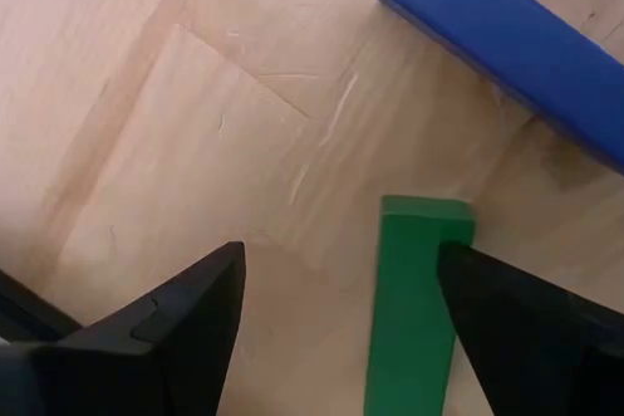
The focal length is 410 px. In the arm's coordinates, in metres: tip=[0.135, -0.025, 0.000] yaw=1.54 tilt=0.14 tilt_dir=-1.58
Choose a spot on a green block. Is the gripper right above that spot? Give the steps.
Green block: pixel (422, 221)
Where the gripper would land: (342, 238)
Offset right in the image ~ 0.021 m
Offset up in the image ~ 0.013 m
Image right, in the arm's axes = (cos(yaw), sin(yaw)) = (cos(1.54), sin(1.54)) = (0.031, 1.000)
Image up, in the arm's axes = (-sin(yaw), cos(yaw)) = (-1.000, 0.031)
Move = offset right * image right + offset up * image up = 0.021 * (0.031, 1.000) + 0.013 * (-1.000, 0.031) = (-0.012, 0.021) m
Goal = tip + move = (0.135, -0.025) + (-0.012, 0.021) = (0.123, -0.004) m
Length of the move = sqrt((-0.012)**2 + 0.021**2) = 0.024 m
Lined up (within 0.02 m)? 0.024 >= 0.02, so no
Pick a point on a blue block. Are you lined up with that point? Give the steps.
Blue block: pixel (602, 106)
Where the gripper would land: (342, 238)
Offset right in the image ~ 0.051 m
Offset up in the image ~ 0.045 m
Image right, in the arm's axes = (cos(yaw), sin(yaw)) = (cos(1.54), sin(1.54)) = (0.031, 1.000)
Image up, in the arm's axes = (-sin(yaw), cos(yaw)) = (-1.000, 0.031)
Move = offset right * image right + offset up * image up = 0.051 * (0.031, 1.000) + 0.045 * (-1.000, 0.031) = (-0.043, 0.052) m
Goal = tip + move = (0.135, -0.025) + (-0.043, 0.052) = (0.092, 0.027) m
Length of the move = sqrt((-0.043)**2 + 0.052**2) = 0.067 m
Lined up (within 0.02 m)? 0.067 >= 0.02, so no
